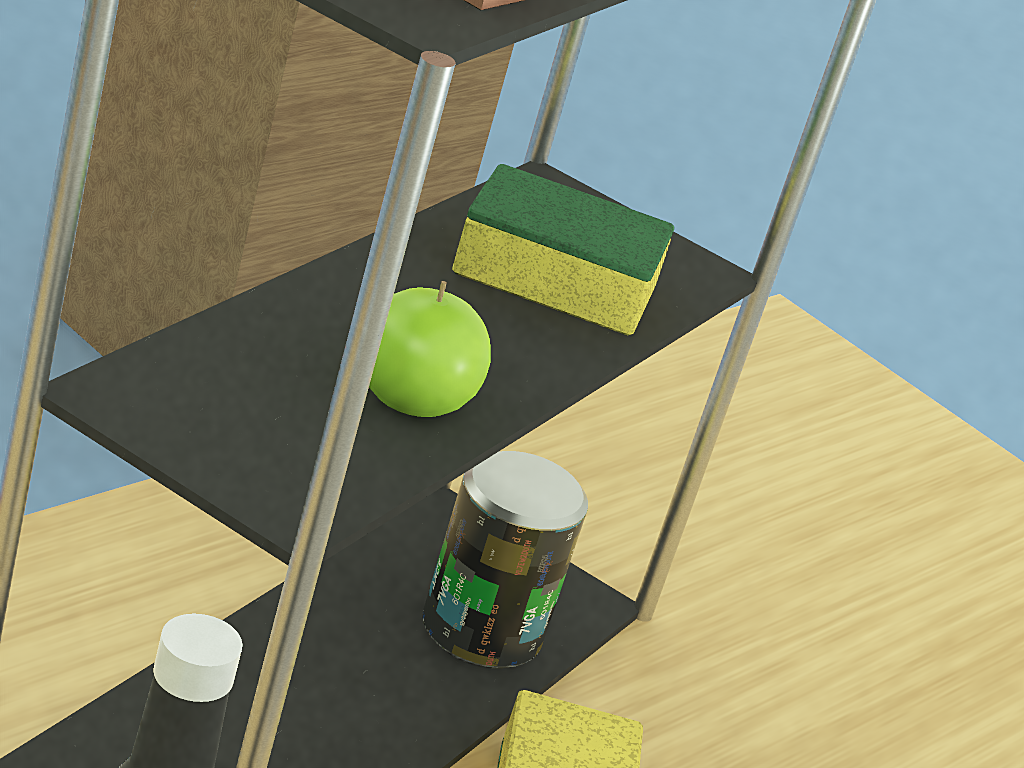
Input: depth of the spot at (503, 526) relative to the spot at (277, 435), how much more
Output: The spot at (503, 526) is more remote from the camera than the spot at (277, 435) by 0.24 m.
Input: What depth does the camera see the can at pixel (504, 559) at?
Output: From the lens, the can at pixel (504, 559) is about 1.34 m away.
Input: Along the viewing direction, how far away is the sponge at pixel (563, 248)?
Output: The sponge at pixel (563, 248) sits 1.24 m from the camera.
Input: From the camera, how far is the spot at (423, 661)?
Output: The picture puts the spot at (423, 661) at a depth of 1.37 m.
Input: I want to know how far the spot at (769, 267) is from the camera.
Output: From where the picture was taken, the spot at (769, 267) is about 1.34 m away.
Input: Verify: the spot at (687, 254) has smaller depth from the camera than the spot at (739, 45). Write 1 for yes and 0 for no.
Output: 1
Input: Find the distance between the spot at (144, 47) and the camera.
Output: The camera is separated from the spot at (144, 47) by 2.51 m.
